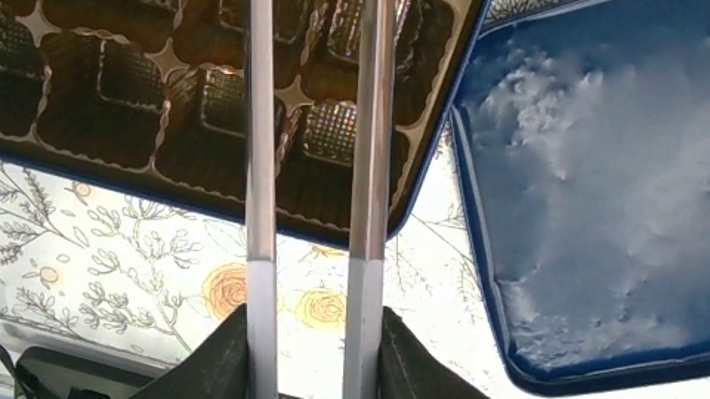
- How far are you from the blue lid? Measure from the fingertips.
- About 18.9 cm.
